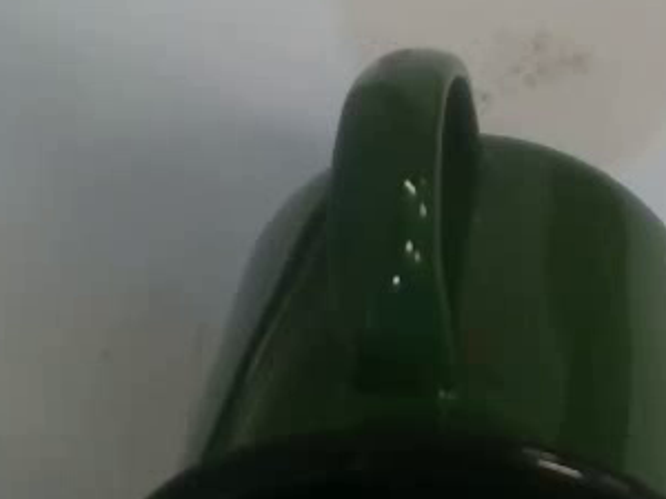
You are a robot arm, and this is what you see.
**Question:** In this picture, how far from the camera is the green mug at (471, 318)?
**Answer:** 14.7cm

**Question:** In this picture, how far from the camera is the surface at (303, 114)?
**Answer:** 33.1cm

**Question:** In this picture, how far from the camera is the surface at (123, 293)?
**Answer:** 34.5cm

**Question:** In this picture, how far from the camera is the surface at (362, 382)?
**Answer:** 13.7cm

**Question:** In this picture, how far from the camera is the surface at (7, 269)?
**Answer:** 35.0cm

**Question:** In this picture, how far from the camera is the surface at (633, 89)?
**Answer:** 31.4cm

